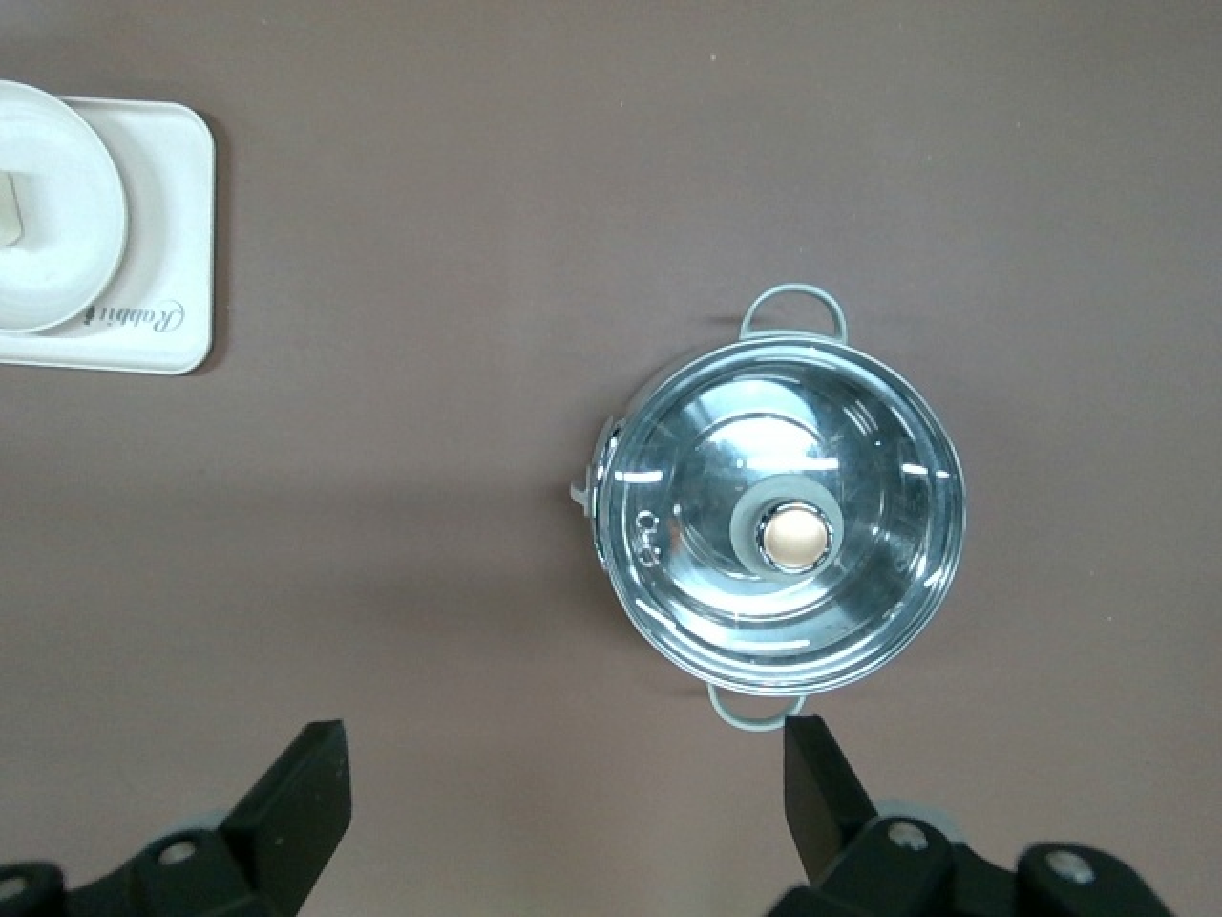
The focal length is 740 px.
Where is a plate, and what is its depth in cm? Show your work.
Position in the image: (65, 256)
Edges: (63, 104), (63, 319)
Size in pixels = 319 − 104 = 215 px
Real size ≈ 17.3 cm
Distance from the camera = focal length × real size / size in pixels = 740 × 17.3 / 215 = 59.5 cm
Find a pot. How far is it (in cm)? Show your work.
Position in the image: (770, 497)
Edges: (639, 630), (919, 396)
Size in pixels = √((919 − 639)² + (630 − 396)²) = 365 px
Real size ≈ 24.2 cm
Distance from the camera = focal length × real size / size in pixels = 740 × 24.2 / 365 = 49.1 cm
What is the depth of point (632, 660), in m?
0.64
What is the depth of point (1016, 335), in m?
0.59
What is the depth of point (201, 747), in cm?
65.8
